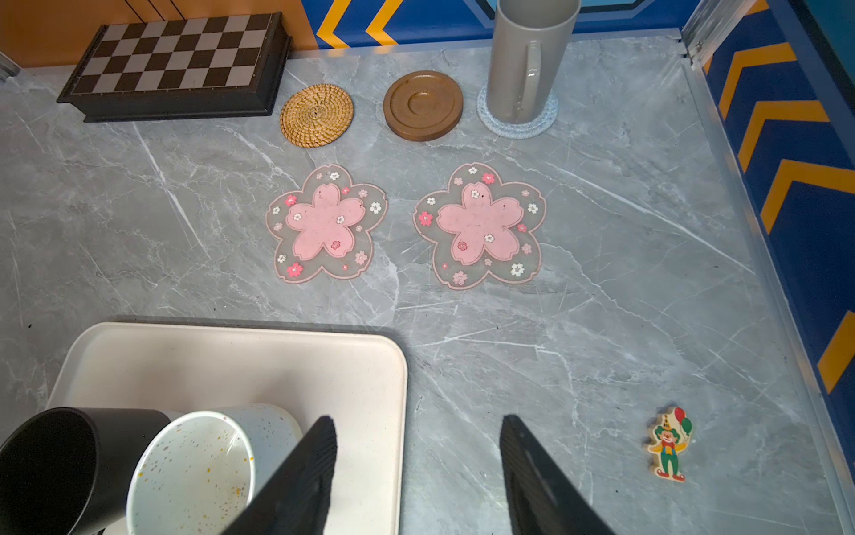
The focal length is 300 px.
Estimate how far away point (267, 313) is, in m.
0.34
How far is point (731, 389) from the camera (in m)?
0.27
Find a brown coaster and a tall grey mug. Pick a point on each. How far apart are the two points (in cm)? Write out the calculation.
Brown coaster: at (423, 103), depth ≈ 41.5 cm
Tall grey mug: at (523, 39), depth ≈ 29.3 cm
Gap across the image ≈ 9.6 cm
Depth gap = 41.5 - 29.3 = 12.2 cm
Distance = sqrt(gap across the image^2 + depth gap^2) = sqrt(9.6^2 + 12.2^2) = 15.5 cm
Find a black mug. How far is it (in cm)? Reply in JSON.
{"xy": [69, 458], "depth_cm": 23.4}
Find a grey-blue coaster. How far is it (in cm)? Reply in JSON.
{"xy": [523, 130], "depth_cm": 38.5}
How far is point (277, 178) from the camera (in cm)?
40.4
